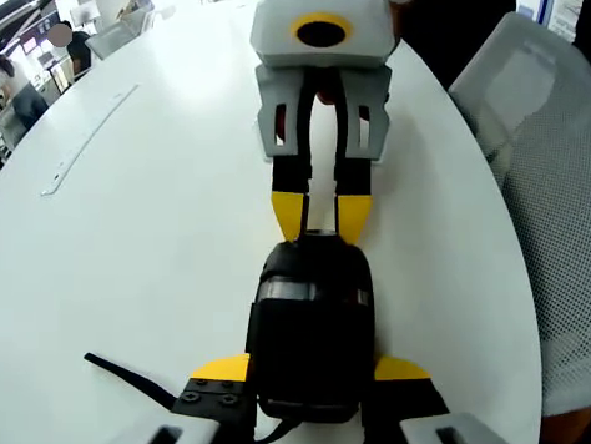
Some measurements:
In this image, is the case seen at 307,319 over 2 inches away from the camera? Yes.
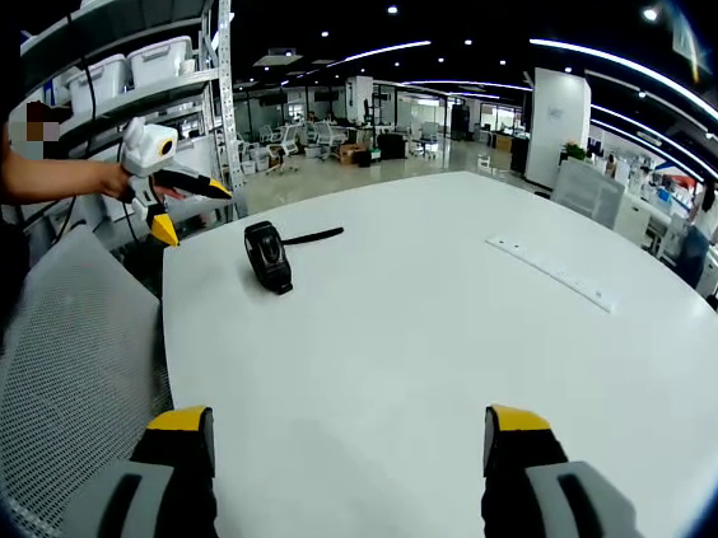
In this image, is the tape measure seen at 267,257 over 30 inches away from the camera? No.
